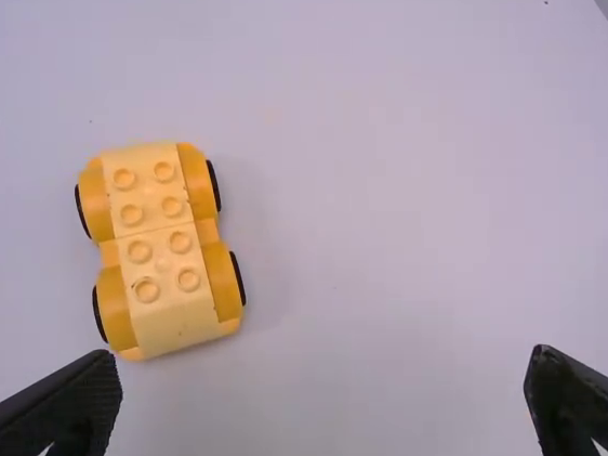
What distance along the pointing axis separates the jaws from the yellow assembly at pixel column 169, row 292?
A. 3 cm B. 7 cm
B
Lateral offset direction of the yellow assembly relative to the TCP: left or right?
A. left B. right
A
